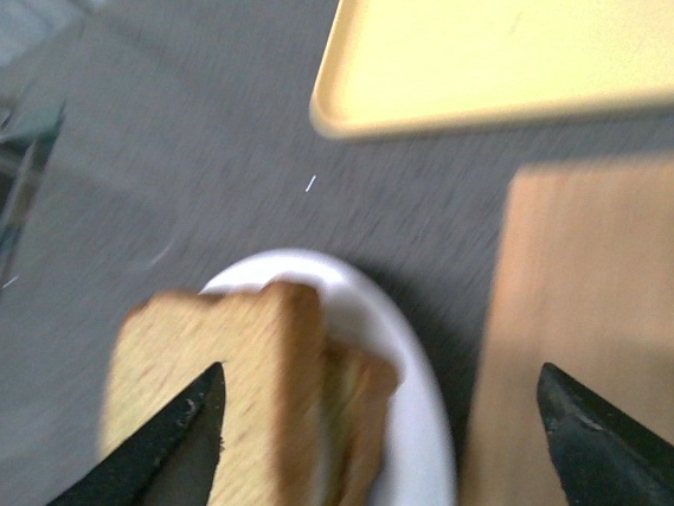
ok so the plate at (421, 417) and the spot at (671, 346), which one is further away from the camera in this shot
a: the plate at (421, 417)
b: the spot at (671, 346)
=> a
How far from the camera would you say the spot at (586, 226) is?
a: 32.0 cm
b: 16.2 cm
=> b
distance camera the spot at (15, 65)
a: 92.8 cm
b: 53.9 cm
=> a
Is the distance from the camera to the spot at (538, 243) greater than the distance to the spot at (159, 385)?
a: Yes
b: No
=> b
